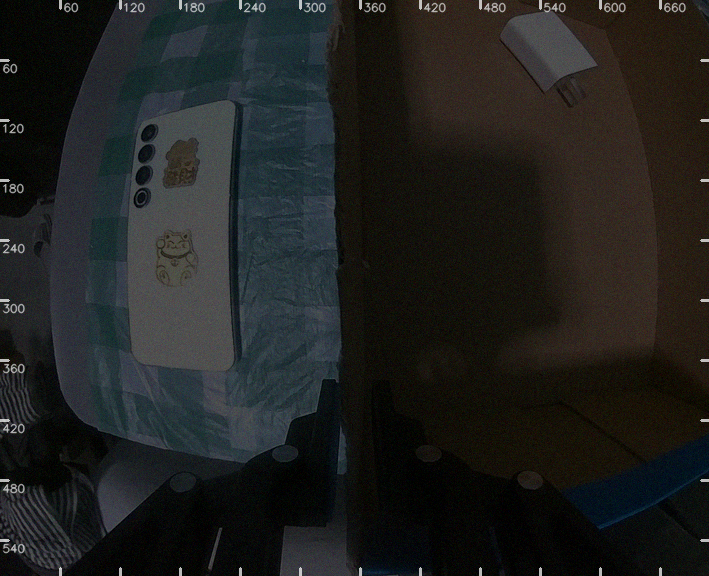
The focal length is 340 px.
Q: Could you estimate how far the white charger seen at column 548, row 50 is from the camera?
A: Approx. 14 centimeters.
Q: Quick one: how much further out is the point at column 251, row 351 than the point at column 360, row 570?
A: Approx. 11 centimeters.
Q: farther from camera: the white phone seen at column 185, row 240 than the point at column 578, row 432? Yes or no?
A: Yes.
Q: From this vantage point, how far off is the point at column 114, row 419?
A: Approx. 18 centimeters.
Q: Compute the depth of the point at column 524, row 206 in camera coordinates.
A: Approx. 17 centimeters.
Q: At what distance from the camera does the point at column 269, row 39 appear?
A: Approx. 17 centimeters.
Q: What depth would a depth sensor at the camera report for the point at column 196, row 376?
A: Approx. 18 centimeters.
